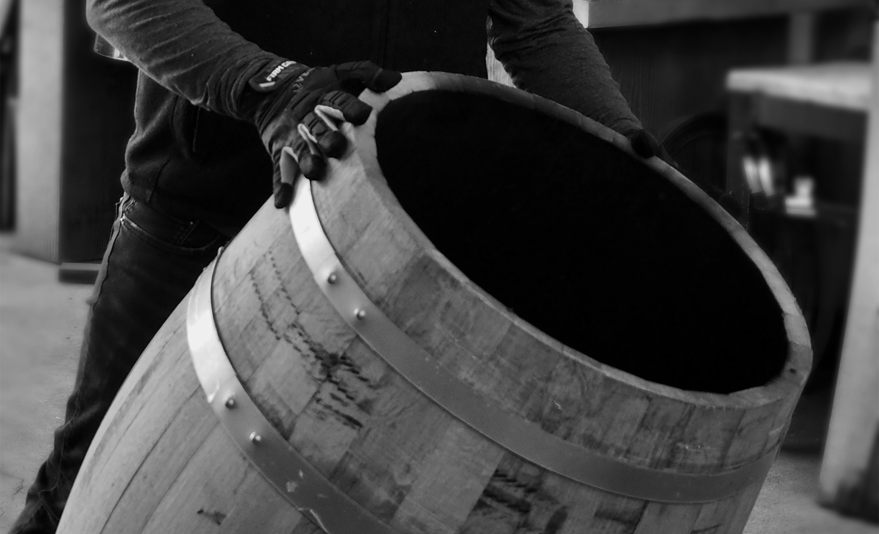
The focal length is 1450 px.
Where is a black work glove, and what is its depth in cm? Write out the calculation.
Pixel: (302, 117)
Edges: (270, 154), (360, 62)
Span in pixels = sqrt((360 - 270)**2 + (154 - 62)**2) = 129 px
Physical span ~ 13.3 cm
Depth = focal length * physical span / span in pixels = 1450 * 13.3 / 129 = 149.5 cm
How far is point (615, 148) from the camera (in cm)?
168.7
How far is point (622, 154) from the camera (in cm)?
169.2
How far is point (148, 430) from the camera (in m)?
1.477
